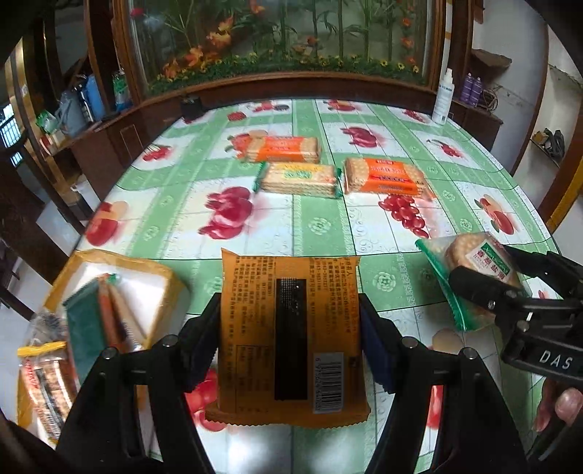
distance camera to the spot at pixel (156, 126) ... 41.1 in.
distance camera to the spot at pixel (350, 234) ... 8.6 in.
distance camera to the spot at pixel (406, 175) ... 9.8 in.
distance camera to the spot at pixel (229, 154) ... 13.2 in.
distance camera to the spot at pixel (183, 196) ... 10.7 in.
